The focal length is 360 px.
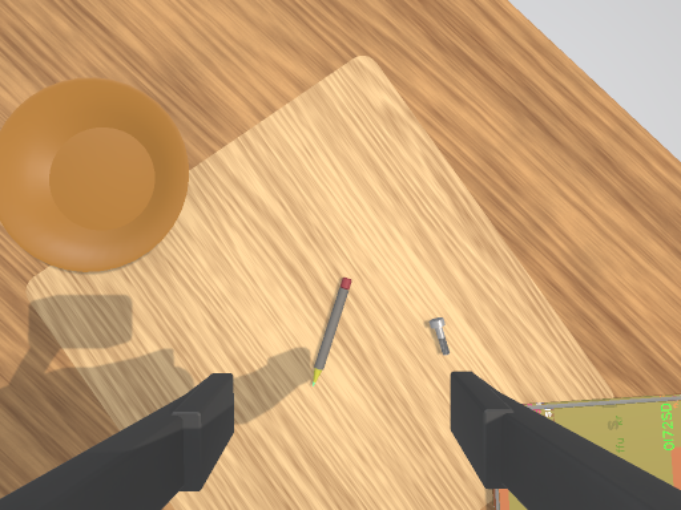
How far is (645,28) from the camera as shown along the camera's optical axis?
3.827 feet

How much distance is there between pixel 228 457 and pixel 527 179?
12.72 inches

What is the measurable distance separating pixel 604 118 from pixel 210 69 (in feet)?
1.058

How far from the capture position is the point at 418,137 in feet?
0.956

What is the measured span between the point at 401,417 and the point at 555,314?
5.85 inches

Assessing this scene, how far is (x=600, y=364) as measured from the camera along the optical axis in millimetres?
290

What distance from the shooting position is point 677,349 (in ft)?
0.958

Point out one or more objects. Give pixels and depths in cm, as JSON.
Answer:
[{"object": "pen", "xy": [331, 328], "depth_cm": 27.7}, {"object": "bolt", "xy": [440, 334], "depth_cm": 27.8}, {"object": "plate", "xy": [91, 174], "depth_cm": 27.9}]

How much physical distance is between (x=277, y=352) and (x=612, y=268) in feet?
0.911

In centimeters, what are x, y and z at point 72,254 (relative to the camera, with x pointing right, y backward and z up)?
(-19.8, -26.7, 0.0)

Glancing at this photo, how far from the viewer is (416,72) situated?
29.3 centimetres

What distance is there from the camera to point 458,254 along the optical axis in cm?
28.9

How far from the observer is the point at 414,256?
28.8cm

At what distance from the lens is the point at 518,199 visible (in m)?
0.292

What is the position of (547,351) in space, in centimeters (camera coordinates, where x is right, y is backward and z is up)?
(16.5, -28.9, -7.7)
